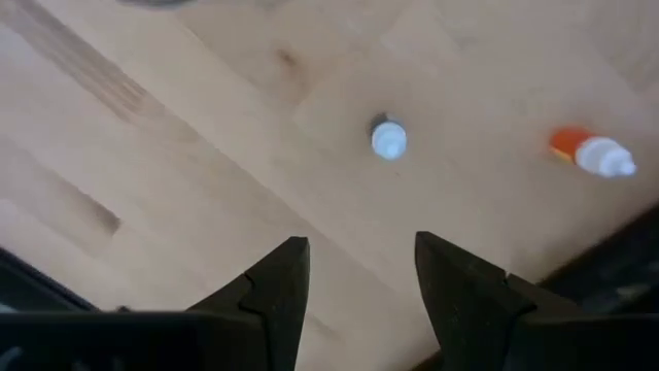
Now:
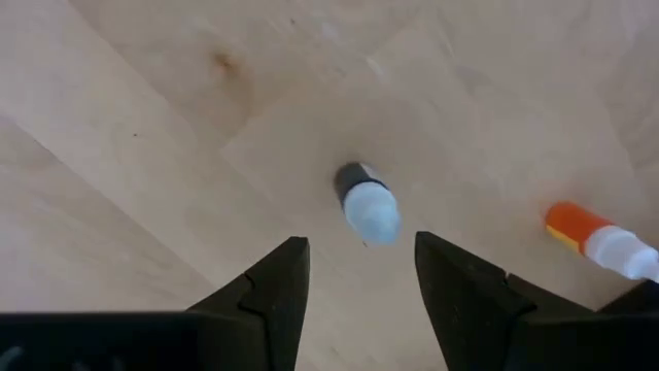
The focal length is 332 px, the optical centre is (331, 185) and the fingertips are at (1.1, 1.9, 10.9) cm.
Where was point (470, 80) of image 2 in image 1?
[463, 41]
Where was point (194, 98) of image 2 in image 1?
[269, 83]
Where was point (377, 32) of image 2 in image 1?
[385, 19]
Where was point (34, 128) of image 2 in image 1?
[183, 114]
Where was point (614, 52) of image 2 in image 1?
out of view
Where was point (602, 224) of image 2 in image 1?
[589, 136]
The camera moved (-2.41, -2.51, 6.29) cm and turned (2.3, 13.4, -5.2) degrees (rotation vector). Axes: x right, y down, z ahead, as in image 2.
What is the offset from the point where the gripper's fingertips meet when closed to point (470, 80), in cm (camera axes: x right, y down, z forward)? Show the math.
Match in image 1: (463, 41)
Lens distortion: small
Without the rotation = (463, 41) rotated by (-2.3, -13.4, 5.2) degrees = (389, 73)
Parallax in x = 389 - 470 = -81 px
Pixels from centre = 389 - 331 = 58 px
Depth = (focal length * move right - pixels from centre * move ahead) / parallax = (332 * (-2.41) - 58 * 6.29) / (-81) = (-800.12 - 364.82) / (-81) = -1164.94 / (-81) = 14.4 cm
Right of the camera = (x - centre x) * depth / focal length = (470 - 331) * 14.4 / 332 = 6.0 cm
Down from the camera = (y - centre y) * depth / focal length = (80 - 185) * 14.4 / 332 = -4.6 cm
From the fingertips = (right, down, depth) - fingertips = (6.0, -4.6, 14.4) - (1.1, 1.9, 10.9) = (4.9, -6.5, 3.5) cm
If I closed now, would that point be between the fingertips? no
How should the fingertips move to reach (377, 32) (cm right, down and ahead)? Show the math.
Match in image 1: (385, 19)
Lens distortion: small
Without the rotation = (385, 19) rotated by (-2.3, -13.4, 5.2) degrees = (320, 40)
Parallax in x = 320 - 377 = -57 px
Pixels from centre = 320 - 331 = -11 px
Depth = (focal length * move right - pixels from centre * move ahead) / parallax = (332 * (-2.41) - (-11) * 6.29) / (-57) = (-800.12 - (-69.19)) / (-57) = -730.93 / (-57) = 12.8 cm
Right of the camera = (x - centre x) * depth / focal length = (377 - 331) * 12.8 / 332 = 1.8 cm
Down from the camera = (y - centre y) * depth / focal length = (32 - 185) * 12.8 / 332 = -5.9 cm
From the fingertips = (right, down, depth) - fingertips = (1.8, -5.9, 12.8) - (1.1, 1.9, 10.9) = (0.7, -7.8, 1.9) cm
If I closed now, would that point be between the fingertips? no
